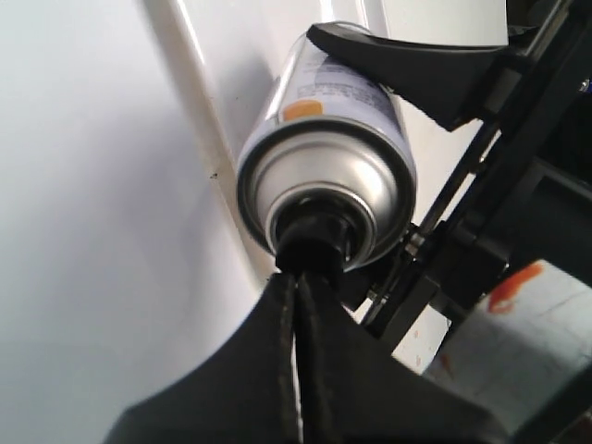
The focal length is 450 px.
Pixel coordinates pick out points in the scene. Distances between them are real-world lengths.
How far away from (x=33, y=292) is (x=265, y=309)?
0.440 feet

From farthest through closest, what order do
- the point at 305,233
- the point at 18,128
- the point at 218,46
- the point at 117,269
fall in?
the point at 218,46
the point at 117,269
the point at 18,128
the point at 305,233

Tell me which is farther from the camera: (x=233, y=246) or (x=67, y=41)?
(x=233, y=246)

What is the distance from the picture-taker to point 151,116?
218 mm

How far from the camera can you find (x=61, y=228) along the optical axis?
0.626ft

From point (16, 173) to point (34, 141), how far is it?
0.55 inches

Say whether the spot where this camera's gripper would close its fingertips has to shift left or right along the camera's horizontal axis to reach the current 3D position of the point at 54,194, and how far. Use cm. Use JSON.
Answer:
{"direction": "left", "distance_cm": 10.0}

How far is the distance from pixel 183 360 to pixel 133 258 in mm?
65

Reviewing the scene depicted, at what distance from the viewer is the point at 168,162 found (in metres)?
0.227

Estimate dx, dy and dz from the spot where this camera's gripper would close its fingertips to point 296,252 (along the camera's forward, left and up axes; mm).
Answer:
(6, 1, 18)

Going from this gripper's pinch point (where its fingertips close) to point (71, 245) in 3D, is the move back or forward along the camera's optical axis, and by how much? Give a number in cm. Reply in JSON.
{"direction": "forward", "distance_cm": 7.5}

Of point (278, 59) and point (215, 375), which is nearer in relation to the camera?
point (215, 375)

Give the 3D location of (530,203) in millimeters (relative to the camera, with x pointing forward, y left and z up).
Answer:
(145, -75, 0)

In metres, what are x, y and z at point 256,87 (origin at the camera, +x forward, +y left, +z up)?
(0.259, 0.021, 0.065)

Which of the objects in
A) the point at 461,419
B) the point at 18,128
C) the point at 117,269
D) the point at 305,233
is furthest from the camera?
the point at 117,269

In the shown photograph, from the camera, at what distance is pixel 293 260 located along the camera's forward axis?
12.6cm

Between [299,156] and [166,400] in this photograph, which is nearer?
[166,400]

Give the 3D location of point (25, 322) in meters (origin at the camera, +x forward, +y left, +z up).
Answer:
(0.183, 0.107, -0.048)

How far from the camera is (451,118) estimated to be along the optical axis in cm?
16.1

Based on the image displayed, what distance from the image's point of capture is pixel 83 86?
194 mm

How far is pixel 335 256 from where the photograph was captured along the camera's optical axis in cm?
12.4

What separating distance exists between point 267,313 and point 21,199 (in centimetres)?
13.4

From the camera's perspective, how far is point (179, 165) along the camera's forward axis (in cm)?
23.3

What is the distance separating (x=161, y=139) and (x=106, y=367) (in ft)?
0.356

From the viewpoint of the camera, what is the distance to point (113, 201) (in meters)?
0.207

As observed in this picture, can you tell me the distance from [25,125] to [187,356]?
138 mm

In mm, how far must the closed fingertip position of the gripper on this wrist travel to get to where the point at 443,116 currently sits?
91
